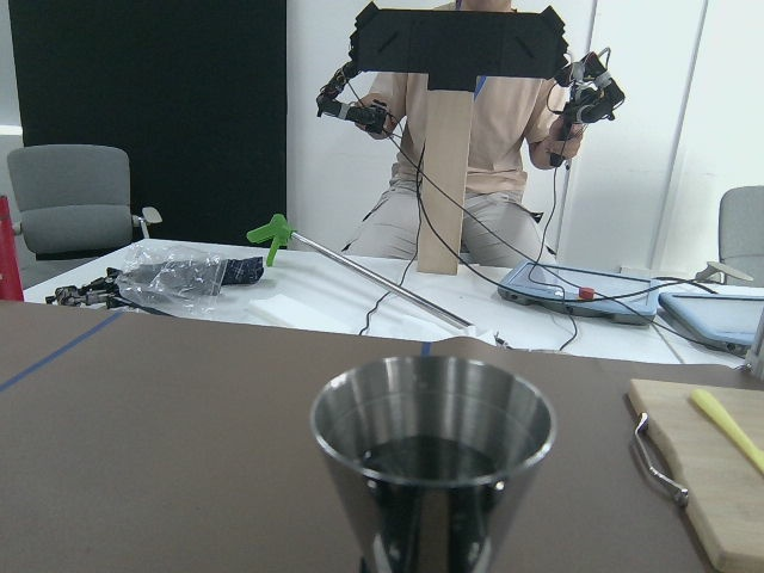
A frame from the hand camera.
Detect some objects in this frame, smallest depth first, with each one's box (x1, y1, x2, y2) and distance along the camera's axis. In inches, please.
- wooden cutting board: [629, 380, 764, 573]; 15.4 in
- metal handle: [634, 413, 689, 507]; 16.4 in
- yellow plastic utensil: [690, 388, 764, 474]; 20.5 in
- metal handle: [291, 232, 473, 328]; 38.1 in
- clear plastic bag: [116, 244, 227, 318]; 39.1 in
- wooden post: [418, 91, 474, 275]; 45.8 in
- green clamp with metal rod: [246, 214, 295, 266]; 48.7 in
- gray office chair: [7, 144, 161, 260]; 89.8 in

